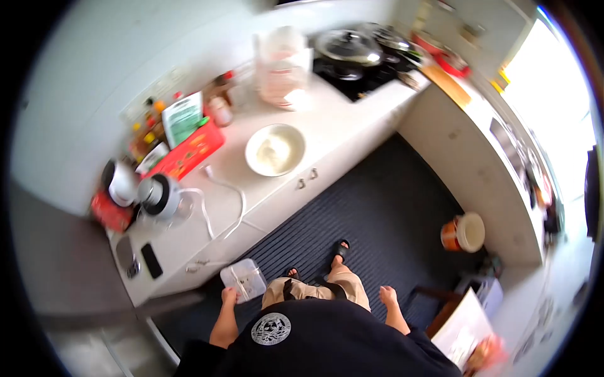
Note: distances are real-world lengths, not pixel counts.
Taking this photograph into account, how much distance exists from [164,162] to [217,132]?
0.260m

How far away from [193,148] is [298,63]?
50.7 cm

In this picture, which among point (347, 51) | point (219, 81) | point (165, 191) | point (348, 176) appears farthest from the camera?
point (348, 176)

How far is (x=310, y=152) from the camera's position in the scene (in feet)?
2.592

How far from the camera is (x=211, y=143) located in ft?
2.372

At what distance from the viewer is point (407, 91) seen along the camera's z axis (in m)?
0.919

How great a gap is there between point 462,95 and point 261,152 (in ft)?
4.136

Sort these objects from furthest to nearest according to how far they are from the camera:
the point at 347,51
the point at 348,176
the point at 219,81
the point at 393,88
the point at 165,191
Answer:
1. the point at 348,176
2. the point at 393,88
3. the point at 347,51
4. the point at 219,81
5. the point at 165,191

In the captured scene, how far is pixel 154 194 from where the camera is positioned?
477 mm

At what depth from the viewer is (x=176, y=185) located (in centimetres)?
58.2

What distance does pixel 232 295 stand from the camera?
1.973 feet

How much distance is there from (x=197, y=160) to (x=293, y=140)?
40.8 centimetres

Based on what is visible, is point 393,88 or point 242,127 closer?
point 242,127

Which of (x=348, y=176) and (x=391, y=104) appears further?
(x=348, y=176)

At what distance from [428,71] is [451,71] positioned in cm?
37.1

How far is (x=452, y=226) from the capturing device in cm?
121.1

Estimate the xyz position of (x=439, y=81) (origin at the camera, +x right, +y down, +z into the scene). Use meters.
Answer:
(0.844, -0.699, 0.850)

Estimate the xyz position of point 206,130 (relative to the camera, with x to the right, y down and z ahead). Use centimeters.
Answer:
(-39.0, -24.4, 66.4)

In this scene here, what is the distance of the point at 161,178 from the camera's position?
1.721 feet

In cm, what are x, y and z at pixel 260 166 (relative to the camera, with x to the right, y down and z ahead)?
(-15.7, -8.9, 67.4)

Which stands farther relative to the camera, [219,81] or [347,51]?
[347,51]

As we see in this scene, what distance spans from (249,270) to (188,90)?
106.8cm

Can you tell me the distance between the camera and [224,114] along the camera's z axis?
73.2cm
